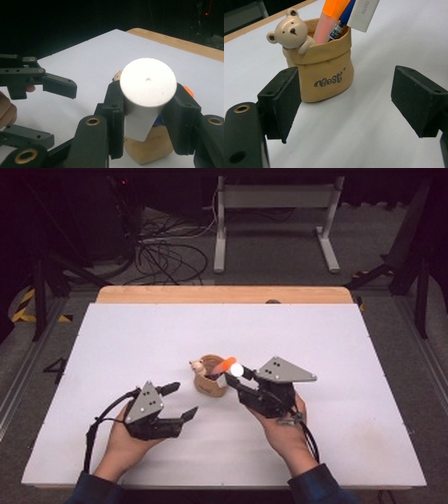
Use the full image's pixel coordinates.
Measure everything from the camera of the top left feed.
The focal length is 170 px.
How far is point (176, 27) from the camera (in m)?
1.485
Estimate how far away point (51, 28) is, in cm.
101.6
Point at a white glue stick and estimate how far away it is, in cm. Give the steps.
Location: (149, 83)
Edges: (120, 84), (160, 110)
Span in the image = sqrt((160 - 120)^2 + (110 - 84)^2) = 48 px
Real span: about 2.3 cm
Depth = focal length * real span / span in the image = 170 * 2.3 / 48 = 8.1 cm
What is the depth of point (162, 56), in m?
0.434
